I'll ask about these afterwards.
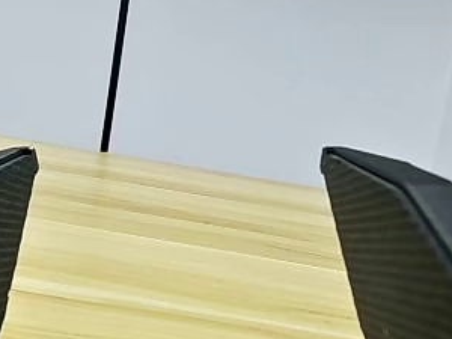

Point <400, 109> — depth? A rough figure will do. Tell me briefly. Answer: Estimated at 1610 millimeters.
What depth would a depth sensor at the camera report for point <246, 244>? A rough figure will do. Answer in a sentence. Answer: That's 469 millimeters.
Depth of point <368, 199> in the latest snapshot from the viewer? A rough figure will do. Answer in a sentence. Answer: It's about 82 millimeters away.
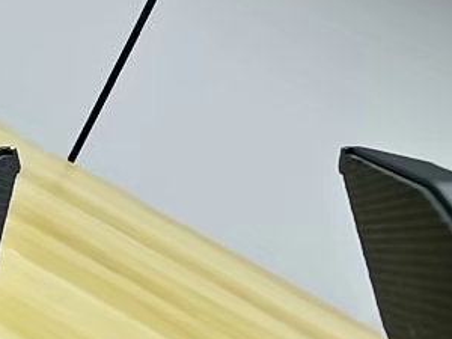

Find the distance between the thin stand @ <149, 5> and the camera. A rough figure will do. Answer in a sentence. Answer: It's roughly 870 millimeters from the lens.
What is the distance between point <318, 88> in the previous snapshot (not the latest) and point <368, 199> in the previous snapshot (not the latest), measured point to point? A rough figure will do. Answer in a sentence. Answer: I'd say 1535 millimeters.
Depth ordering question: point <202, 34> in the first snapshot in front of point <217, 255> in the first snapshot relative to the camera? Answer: no
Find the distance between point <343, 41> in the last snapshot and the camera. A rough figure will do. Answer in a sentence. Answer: Its depth is about 1522 millimeters.
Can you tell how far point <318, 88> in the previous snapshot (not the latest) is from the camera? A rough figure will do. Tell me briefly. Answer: About 1564 millimeters.
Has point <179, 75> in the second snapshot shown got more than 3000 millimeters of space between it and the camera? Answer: no
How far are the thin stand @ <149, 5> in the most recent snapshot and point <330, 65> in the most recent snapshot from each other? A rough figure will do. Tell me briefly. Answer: Just about 833 millimeters.
